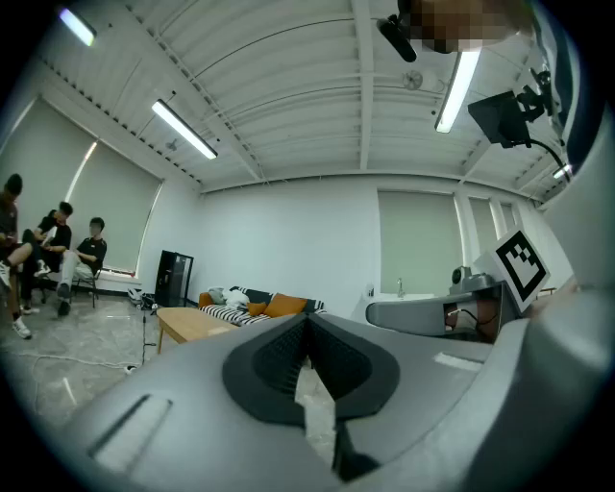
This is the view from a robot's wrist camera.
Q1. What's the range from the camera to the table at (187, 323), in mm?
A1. The camera is separated from the table at (187, 323) by 897 mm.

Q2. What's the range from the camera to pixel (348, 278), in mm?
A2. The camera is separated from pixel (348, 278) by 1945 mm.

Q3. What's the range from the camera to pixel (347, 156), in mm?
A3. The camera is separated from pixel (347, 156) by 2087 mm.

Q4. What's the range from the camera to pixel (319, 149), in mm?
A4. The camera is separated from pixel (319, 149) by 2031 mm.

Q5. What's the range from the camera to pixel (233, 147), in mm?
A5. The camera is separated from pixel (233, 147) by 1824 mm.

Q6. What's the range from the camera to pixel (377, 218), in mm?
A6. The camera is separated from pixel (377, 218) by 2049 mm.

